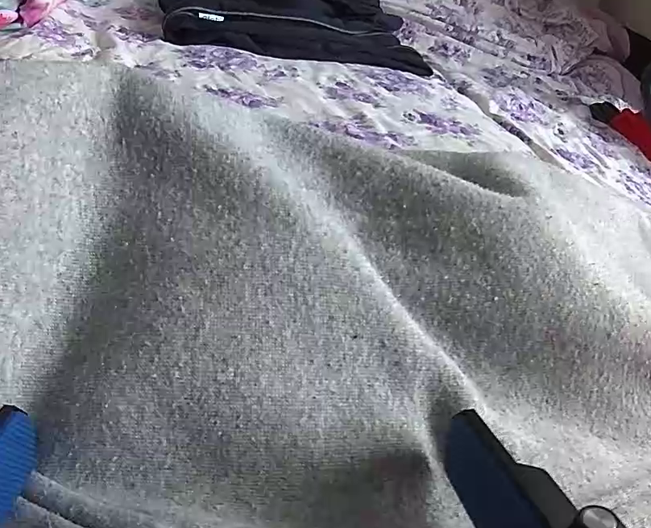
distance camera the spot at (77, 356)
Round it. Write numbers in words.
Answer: eleven centimetres
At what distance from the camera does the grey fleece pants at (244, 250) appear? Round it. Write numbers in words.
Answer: twelve centimetres
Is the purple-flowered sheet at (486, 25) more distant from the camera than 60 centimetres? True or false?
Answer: true
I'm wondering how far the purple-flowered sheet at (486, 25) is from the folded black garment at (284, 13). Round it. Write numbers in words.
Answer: forty-three centimetres
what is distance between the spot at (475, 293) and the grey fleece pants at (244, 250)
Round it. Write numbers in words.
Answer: seven centimetres
